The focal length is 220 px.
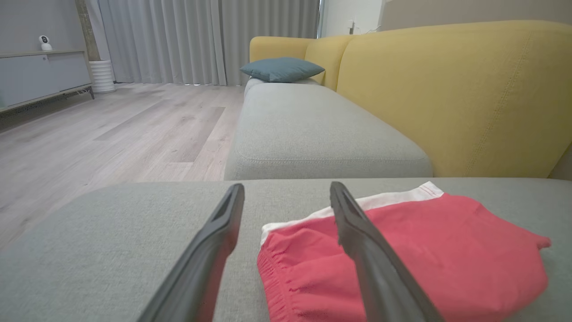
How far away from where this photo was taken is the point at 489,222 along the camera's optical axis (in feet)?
0.82

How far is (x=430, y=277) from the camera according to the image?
0.570 ft

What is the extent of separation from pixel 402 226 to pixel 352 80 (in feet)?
3.76

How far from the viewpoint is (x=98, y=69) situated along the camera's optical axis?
2.44 meters

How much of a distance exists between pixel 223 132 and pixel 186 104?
0.98 meters

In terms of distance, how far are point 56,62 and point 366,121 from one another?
270.2 cm

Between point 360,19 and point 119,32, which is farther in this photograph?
point 119,32

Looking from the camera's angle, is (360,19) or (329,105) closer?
(329,105)

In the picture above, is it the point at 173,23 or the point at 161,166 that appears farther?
the point at 173,23

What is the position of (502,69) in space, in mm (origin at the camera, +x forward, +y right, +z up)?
(455, 476, 222)

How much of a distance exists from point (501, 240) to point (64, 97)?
3.51m

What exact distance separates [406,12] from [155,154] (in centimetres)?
165.7

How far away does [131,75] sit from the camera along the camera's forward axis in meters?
3.23

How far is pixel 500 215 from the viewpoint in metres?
0.29

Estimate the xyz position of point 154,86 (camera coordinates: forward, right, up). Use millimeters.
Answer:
(3060, -1874, 1198)

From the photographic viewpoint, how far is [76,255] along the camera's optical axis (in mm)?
223

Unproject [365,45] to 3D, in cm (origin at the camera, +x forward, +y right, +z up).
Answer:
(110.2, 40.6, 63.9)

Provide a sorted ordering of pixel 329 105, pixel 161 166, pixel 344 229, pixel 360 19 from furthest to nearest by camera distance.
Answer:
pixel 360 19
pixel 161 166
pixel 329 105
pixel 344 229

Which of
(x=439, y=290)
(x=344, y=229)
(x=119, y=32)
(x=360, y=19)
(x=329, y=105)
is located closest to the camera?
(x=344, y=229)

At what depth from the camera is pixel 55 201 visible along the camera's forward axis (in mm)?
843

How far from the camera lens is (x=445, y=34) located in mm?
630

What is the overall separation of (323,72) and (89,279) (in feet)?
5.88

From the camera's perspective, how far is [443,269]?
18.4 centimetres
